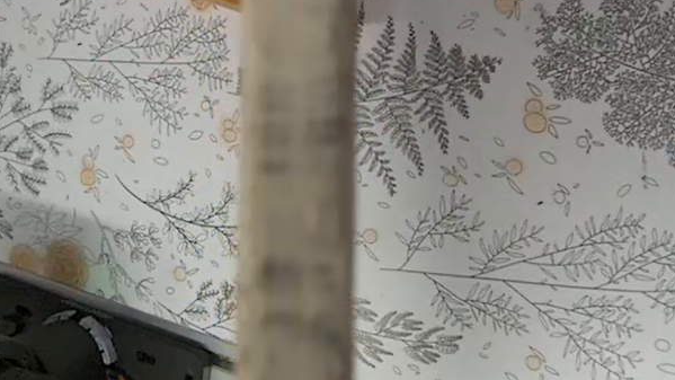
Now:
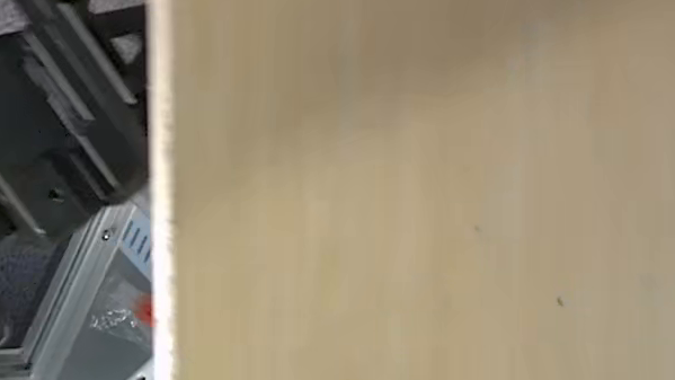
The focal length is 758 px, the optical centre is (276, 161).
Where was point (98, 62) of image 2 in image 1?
moved
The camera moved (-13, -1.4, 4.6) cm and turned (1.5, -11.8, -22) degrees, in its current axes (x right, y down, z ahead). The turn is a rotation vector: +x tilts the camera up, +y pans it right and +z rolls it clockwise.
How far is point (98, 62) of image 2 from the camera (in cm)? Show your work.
Match in image 1: it moved, so can't triangulate
Estimated depth ~ 19.0 cm
